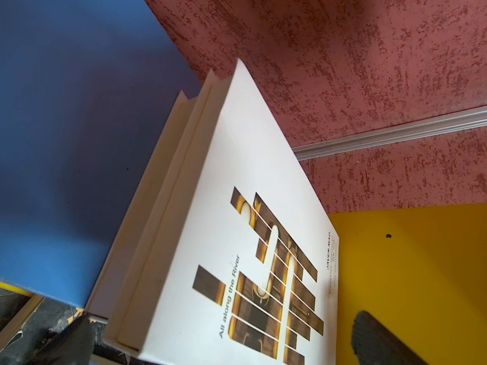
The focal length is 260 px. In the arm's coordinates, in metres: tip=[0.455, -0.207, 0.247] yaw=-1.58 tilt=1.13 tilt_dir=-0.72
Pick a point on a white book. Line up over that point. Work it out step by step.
White book: pixel (214, 295)
Going straight down, the gripper lands at: (177, 322)
Offset right in the image ≈ 0.025 m
Offset up in the image ≈ 0.007 m
Image right, in the arm's axes = (cos(yaw), sin(yaw)) = (cos(-1.58), sin(-1.58)) = (-0.009, -1.000)
Image up, in the arm's axes = (-sin(yaw), cos(yaw)) = (1.000, -0.009)
Move = offset right × image right + offset up × image up = 0.025 × (-0.009, -1.000) + 0.007 × (1.000, -0.009) = (0.007, -0.025) m
New position = tip + move = (0.455, -0.207) + (0.007, -0.025) = (0.462, -0.232) m
Distance to move = √(0.007² + (-0.025)²) = 0.026 m
Lined up before the move (within 0.02 m)? 0.026 ≥ 0.02, so no
